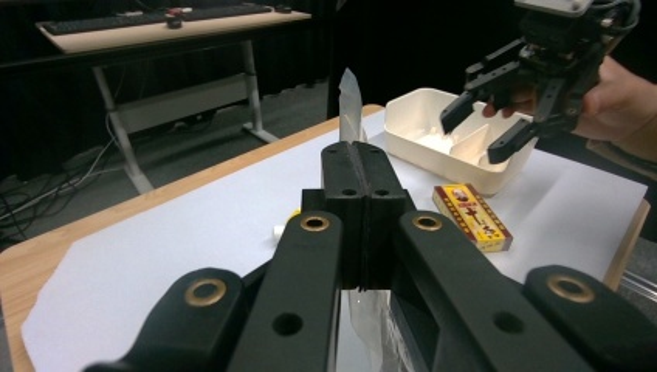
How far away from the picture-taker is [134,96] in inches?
74.94

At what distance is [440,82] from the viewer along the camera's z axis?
1.255 metres

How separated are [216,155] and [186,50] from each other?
87.4 centimetres

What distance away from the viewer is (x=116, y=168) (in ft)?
5.923

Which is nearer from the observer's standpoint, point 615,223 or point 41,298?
point 41,298

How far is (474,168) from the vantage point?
507 mm

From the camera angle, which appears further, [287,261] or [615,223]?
[615,223]

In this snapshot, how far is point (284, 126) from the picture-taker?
88.34 inches

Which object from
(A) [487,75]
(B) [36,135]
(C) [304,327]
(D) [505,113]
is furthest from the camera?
(B) [36,135]

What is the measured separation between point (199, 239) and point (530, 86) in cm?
43.1

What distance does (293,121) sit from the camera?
230.7cm

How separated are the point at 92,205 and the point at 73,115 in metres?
0.595

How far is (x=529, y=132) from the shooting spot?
0.283 meters

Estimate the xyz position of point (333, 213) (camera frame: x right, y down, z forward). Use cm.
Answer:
(0.1, 0.7, 8.8)

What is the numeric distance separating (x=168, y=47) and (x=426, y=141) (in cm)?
92.1

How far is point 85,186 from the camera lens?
170.5 centimetres

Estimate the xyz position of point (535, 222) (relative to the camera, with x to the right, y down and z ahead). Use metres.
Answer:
(0.297, 0.052, 0.480)
